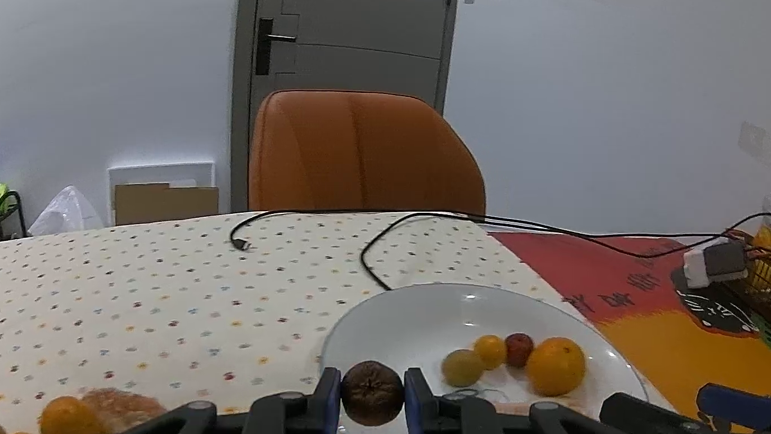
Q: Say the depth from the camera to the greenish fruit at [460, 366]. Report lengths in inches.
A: 10.4 in
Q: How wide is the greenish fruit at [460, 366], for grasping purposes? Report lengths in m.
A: 0.028 m
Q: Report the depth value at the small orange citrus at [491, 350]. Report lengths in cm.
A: 28.1 cm
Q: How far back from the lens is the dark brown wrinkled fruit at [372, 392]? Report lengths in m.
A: 0.136 m
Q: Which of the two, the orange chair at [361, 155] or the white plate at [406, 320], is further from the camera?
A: the orange chair
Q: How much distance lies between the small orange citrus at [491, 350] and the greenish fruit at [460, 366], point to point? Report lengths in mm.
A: 32 mm
